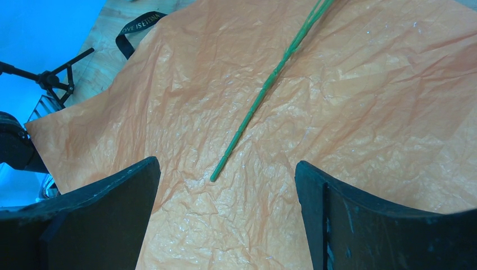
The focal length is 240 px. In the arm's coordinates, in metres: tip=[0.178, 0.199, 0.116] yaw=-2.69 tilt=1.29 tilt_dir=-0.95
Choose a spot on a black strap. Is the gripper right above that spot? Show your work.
Black strap: at (149, 18)
Going straight down, the gripper lands at: (283, 185)
Gap right in the picture: about -0.237 m
Gap up in the picture: about 0.328 m
Picture right, in the arm's axes = (cos(yaw), sin(yaw)) = (cos(-2.69), sin(-2.69)) = (-0.900, -0.436)
Picture up, in the arm's axes = (-sin(yaw), cos(yaw)) = (0.436, -0.900)
Move = gap right * picture right + gap up * picture up = -0.237 * (-0.900, -0.436) + 0.328 * (0.436, -0.900) = (0.356, -0.192) m
Goal = tip + move = (0.178, 0.199) + (0.356, -0.192) = (0.534, 0.007) m
Distance to move = sqrt(0.356^2 + (-0.192)^2) = 0.404 m
Lined up (within 0.02 m)? 0.404 >= 0.02, so no
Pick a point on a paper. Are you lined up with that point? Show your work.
Paper: at (367, 112)
Going straight down, the gripper lands at: (283, 185)
Gap right in the picture: about 0.080 m
Gap up in the picture: about 0.056 m
Picture right, in the arm's axes = (cos(yaw), sin(yaw)) = (cos(-2.69), sin(-2.69)) = (-0.900, -0.436)
Picture up, in the arm's axes = (-sin(yaw), cos(yaw)) = (0.436, -0.900)
Move = gap right * picture right + gap up * picture up = 0.080 * (-0.900, -0.436) + 0.056 * (0.436, -0.900) = (-0.048, -0.085) m
Goal = tip + move = (0.178, 0.199) + (-0.048, -0.085) = (0.130, 0.114) m
Distance to move = sqrt((-0.048)^2 + (-0.085)^2) = 0.098 m
Lined up (within 0.02 m)? 0.098 >= 0.02, so no
